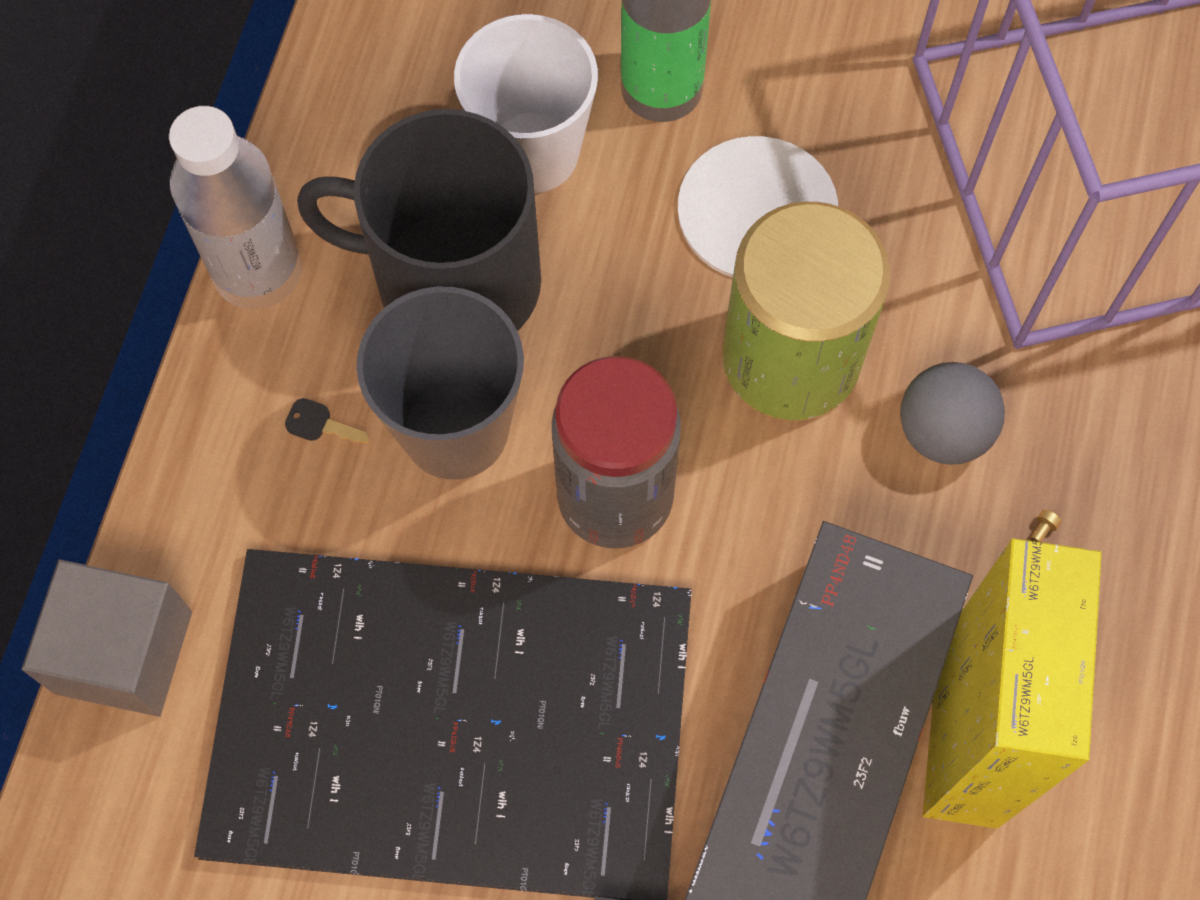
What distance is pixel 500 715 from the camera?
0.871 metres

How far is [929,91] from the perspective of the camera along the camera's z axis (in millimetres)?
996

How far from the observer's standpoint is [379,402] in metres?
0.872

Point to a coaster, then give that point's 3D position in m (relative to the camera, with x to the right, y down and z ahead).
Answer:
[744, 193], at (0.079, -0.141, 0.978)

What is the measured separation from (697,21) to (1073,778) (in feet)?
1.394

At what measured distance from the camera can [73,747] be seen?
0.876 metres

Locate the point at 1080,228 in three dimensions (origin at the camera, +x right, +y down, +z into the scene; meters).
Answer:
(0.222, -0.102, 0.821)

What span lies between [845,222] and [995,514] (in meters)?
0.178

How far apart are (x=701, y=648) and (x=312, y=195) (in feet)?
0.983

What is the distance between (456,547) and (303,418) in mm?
108

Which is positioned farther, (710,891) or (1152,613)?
(1152,613)

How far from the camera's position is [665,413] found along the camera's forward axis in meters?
0.808

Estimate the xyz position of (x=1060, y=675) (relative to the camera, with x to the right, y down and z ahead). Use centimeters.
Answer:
(18.3, 9.0, 70.6)

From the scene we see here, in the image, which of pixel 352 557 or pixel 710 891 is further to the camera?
pixel 352 557

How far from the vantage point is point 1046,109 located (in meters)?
1.001

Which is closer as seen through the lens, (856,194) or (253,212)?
(253,212)

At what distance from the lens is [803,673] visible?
2.671 ft

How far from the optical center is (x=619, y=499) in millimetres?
833

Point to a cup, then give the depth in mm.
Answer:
(532, 89), 980 mm
